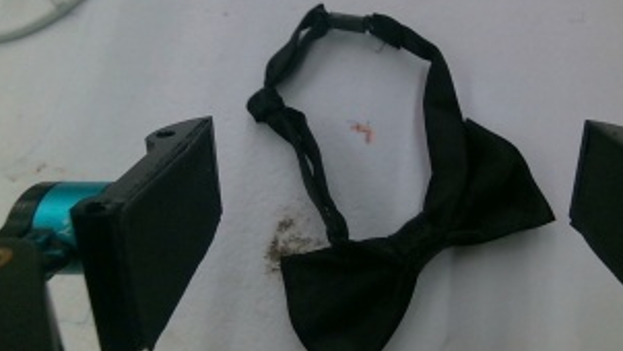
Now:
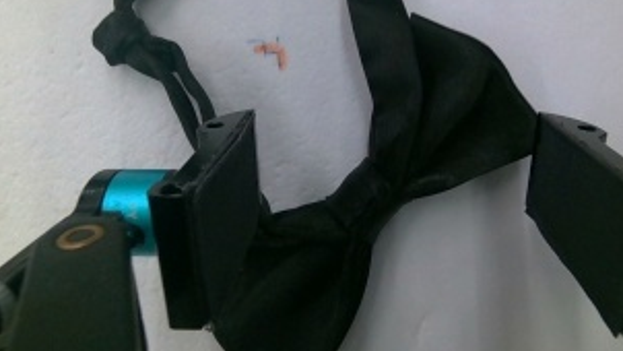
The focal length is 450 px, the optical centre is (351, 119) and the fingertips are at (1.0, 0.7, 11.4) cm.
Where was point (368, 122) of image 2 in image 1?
[425, 188]
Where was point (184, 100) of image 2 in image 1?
[302, 155]
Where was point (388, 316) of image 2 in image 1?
[421, 337]
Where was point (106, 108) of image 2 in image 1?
[240, 151]
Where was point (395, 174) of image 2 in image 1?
[442, 224]
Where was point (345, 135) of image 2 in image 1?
[407, 195]
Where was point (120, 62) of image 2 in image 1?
[262, 121]
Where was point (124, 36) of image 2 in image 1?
[270, 104]
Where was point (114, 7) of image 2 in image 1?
[264, 85]
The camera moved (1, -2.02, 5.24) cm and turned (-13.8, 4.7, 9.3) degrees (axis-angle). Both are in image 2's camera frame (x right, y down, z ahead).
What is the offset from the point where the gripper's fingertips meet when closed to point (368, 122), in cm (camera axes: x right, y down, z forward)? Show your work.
Match in image 1: (425, 188)
Lens distortion: small
Without the rotation = (425, 188) rotated by (13.8, -4.7, -9.3) degrees = (388, 70)
Parallax in y = 70 − 122 = -52 px
Pixels from centre = 70 − 119 = -49 px
Depth = (focal length × move down − pixels from centre × move ahead) ÷ parallax = (450 × (-2.02) − (-49) × 5.24) ÷ (-52) = (-909 − (-256.76)) ÷ (-52) = -652.24 ÷ (-52) = 12.5 cm
Right of the camera = (x − centre x) × depth ÷ focal length = (368 − 351) × 12.5 ÷ 450 = 0.5 cm
Down from the camera = (y − centre y) × depth ÷ focal length = (122 − 119) × 12.5 ÷ 450 = 0.1 cm
Offset = (right, down, depth) − fingertips = (0.5, 0.1, 12.5) − (1.0, 0.7, 11.4) = (-0.5, -0.6, 1.1) cm
Would the fingertips close on that exact spot? maybe
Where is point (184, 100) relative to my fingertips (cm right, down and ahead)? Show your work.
Match in image 1: (302, 155)
Lens distortion: small
Without the rotation = (302, 155) rotated by (13.8, -4.7, -9.3) degrees = (261, 57)
Parallax in x = 261 − 184 = 77 px
Pixels from centre = 261 − 351 = -90 px
Depth = (focal length × move right − pixels from centre × move ahead) ÷ parallax = (450 × 1 − (-90) × 5.24) ÷ 77 = (450 − (-471.6)) ÷ 77 = 921.6 ÷ 77 = 12.0 cm
Right of the camera = (x − centre x) × depth ÷ focal length = (184 − 351) × 12.0 ÷ 450 = -4.5 cm
Down from the camera = (y − centre y) × depth ÷ focal length = (100 − 119) × 12.0 ÷ 450 = -0.5 cm
Offset = (right, down, depth) − fingertips = (-4.5, -0.5, 12.0) − (1.0, 0.7, 11.4) = (-5.5, -1.2, 0.6) cm
Would the fingertips close on that exact spot? no
